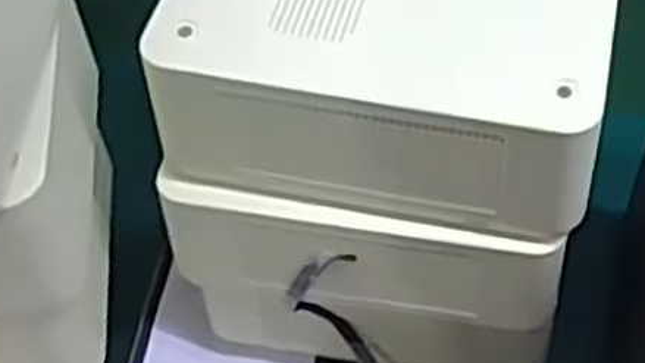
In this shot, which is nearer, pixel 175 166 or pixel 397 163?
pixel 397 163

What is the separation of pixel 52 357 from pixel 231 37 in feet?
0.406

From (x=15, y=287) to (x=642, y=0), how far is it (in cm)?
39.8

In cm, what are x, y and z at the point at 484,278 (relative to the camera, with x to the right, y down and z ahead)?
(5.5, 3.3, 34.5)

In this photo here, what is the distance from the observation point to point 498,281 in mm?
347

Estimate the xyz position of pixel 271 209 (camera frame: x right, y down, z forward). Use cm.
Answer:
(-1.7, 0.9, 34.2)

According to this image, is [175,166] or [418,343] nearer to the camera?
[175,166]

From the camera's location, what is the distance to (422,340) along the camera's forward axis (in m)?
0.384

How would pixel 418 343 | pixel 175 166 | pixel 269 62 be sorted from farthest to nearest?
pixel 418 343 → pixel 175 166 → pixel 269 62

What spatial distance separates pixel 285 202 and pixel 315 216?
11 mm

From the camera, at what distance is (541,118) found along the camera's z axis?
0.285m

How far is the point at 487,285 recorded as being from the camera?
1.140ft

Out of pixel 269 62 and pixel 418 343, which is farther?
pixel 418 343

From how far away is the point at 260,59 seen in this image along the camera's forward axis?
0.304 meters

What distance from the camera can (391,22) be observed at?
312 millimetres

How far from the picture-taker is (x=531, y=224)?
31.8 cm

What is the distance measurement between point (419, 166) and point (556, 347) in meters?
0.145

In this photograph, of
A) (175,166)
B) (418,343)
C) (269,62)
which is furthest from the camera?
(418,343)

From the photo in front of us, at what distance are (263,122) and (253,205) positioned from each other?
0.142ft

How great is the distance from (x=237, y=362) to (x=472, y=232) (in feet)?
0.444

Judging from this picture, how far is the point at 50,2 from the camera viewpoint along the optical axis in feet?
0.992

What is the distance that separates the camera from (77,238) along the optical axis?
1.026ft

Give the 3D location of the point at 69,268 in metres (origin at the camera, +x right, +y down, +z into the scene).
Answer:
(-0.075, 0.026, 0.313)
